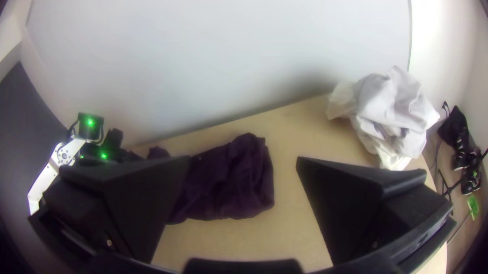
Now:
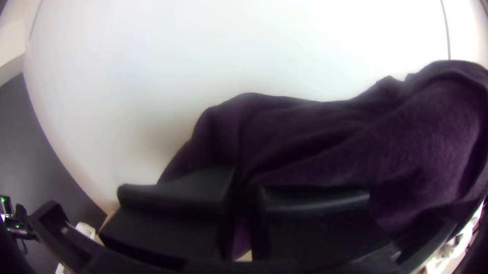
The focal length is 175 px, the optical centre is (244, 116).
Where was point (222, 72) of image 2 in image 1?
[213, 14]
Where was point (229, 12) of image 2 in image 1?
out of view
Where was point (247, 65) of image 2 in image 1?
[230, 7]
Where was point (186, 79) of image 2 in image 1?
[188, 21]
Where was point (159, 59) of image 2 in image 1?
[167, 9]
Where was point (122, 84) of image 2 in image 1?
[135, 32]
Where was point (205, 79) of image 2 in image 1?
[201, 19]
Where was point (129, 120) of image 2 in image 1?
[141, 59]
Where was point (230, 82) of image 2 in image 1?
[219, 19]
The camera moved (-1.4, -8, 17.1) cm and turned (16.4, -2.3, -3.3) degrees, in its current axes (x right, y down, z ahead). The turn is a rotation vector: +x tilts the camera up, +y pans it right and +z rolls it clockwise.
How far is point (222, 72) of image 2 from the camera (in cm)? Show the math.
Same point in image 1: (213, 14)
Lens distortion: too large to triangulate
Depth ≈ 35.8 cm
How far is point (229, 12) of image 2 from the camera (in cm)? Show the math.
Same point in image 1: out of view, so can't triangulate
Depth ≈ 29.8 cm
